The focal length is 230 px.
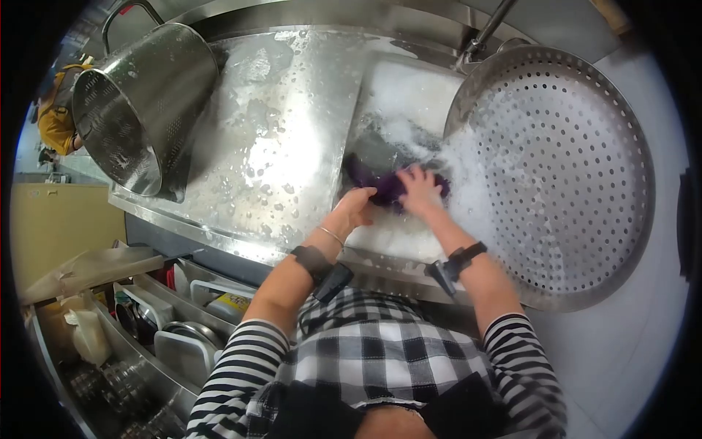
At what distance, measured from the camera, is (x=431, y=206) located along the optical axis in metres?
0.426

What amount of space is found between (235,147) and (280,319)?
42.5 cm

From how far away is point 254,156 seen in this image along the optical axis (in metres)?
0.485

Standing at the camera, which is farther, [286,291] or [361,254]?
[361,254]

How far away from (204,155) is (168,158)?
4.32 inches

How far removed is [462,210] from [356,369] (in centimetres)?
46.1

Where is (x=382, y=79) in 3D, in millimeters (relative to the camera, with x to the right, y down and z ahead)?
(79, -375, 489)

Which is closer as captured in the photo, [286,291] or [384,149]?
[286,291]

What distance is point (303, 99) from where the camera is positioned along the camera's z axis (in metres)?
0.476

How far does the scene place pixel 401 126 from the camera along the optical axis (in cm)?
49.8

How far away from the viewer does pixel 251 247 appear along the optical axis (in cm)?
49.6

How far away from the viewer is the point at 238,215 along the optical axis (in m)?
0.495

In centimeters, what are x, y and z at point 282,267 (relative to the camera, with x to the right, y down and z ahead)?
(-10.4, 6.5, 32.4)

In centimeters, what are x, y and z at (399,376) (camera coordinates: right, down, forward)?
(4.8, 15.1, 18.3)

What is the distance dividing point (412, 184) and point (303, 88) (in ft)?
1.160

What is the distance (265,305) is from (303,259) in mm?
96

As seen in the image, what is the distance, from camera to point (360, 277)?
1.840 feet

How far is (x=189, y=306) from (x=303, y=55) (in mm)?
1075

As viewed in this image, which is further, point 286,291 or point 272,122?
point 272,122

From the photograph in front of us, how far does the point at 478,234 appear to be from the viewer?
0.512 meters

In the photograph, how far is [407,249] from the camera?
20.15 inches
